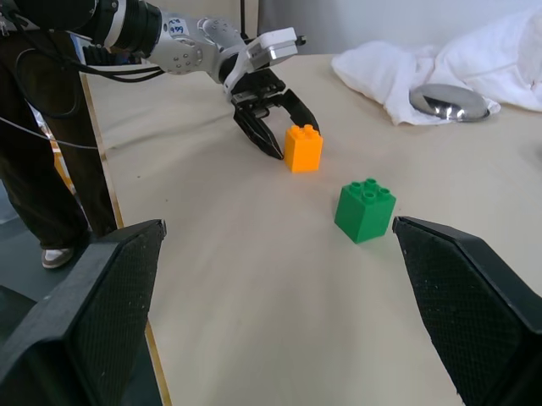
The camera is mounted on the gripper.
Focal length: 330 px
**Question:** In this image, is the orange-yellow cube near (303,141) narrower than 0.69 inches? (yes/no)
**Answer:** no

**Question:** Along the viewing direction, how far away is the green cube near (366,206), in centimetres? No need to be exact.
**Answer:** 26 centimetres

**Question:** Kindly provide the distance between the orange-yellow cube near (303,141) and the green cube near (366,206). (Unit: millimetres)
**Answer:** 117 millimetres

